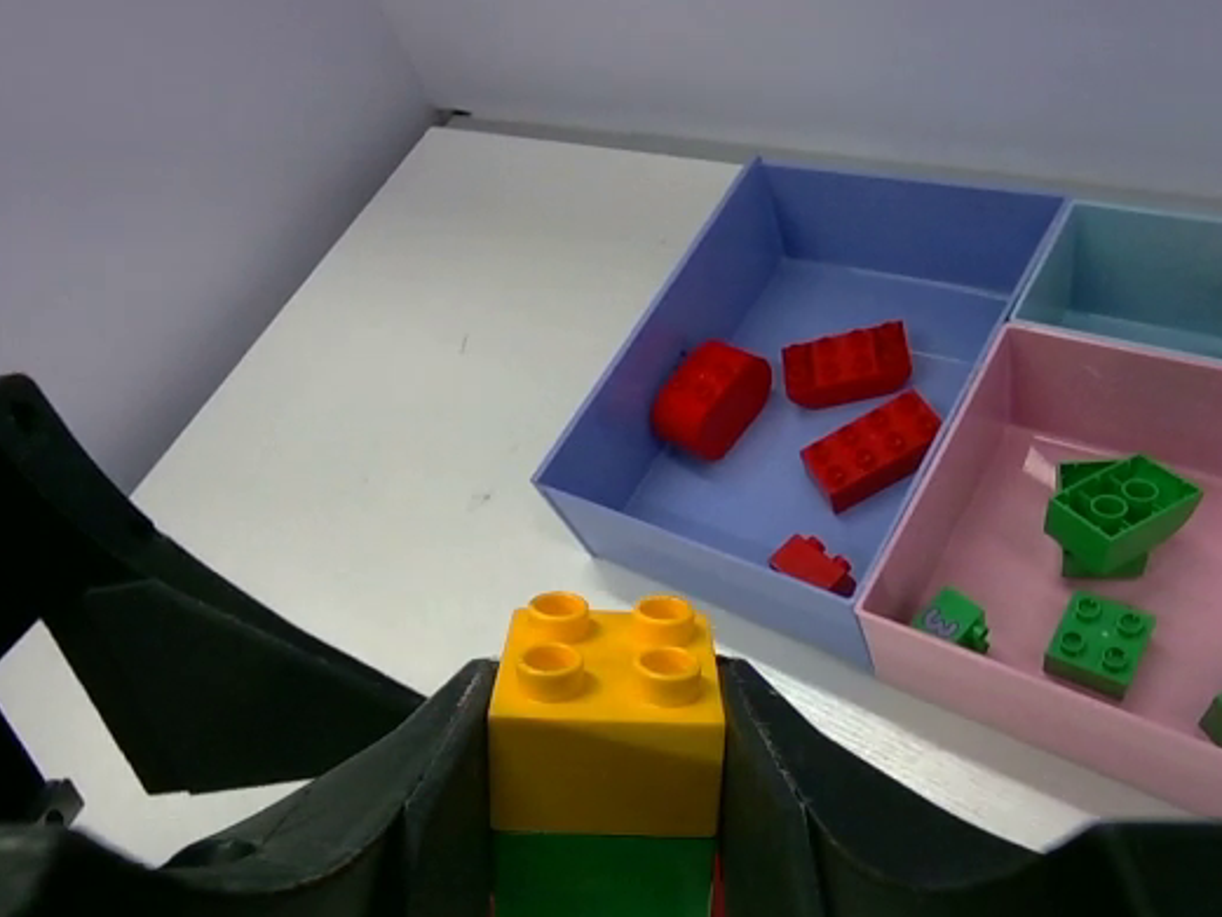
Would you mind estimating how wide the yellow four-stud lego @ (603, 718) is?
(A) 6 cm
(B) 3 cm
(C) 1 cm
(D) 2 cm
(B) 3 cm
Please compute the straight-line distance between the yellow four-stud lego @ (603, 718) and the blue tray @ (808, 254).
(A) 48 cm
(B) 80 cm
(A) 48 cm
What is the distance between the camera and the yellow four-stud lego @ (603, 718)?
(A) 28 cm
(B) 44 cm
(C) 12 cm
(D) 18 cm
(C) 12 cm
